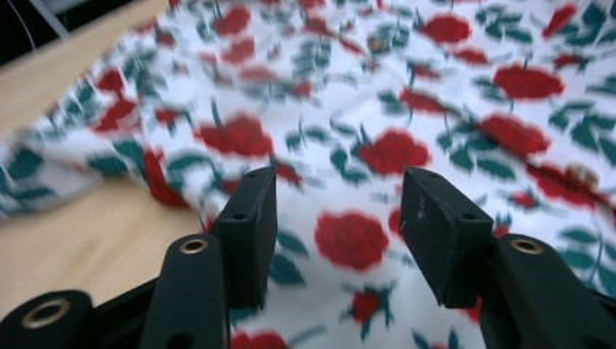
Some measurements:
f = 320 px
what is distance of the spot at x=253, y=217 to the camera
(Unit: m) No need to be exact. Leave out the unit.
0.07

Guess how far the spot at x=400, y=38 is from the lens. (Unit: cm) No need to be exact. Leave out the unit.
22

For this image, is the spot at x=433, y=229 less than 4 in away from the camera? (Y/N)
Y.

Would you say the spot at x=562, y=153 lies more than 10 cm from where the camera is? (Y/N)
Y.

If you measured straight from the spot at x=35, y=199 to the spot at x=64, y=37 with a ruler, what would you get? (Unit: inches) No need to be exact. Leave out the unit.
59

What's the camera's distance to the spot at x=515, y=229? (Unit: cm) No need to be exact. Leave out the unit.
13

